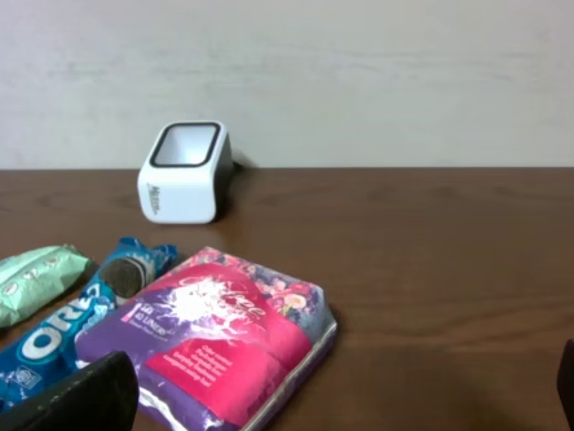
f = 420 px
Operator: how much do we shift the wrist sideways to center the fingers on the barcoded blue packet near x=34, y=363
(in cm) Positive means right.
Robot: -20.3
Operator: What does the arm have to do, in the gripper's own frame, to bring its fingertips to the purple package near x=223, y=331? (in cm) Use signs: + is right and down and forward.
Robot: (-7.1, 9.0, 13.4)
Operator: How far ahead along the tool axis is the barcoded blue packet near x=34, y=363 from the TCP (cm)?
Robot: 14.1
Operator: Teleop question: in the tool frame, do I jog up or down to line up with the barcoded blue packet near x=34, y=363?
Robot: down
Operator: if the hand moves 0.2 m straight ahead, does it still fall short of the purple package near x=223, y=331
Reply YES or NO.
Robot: NO
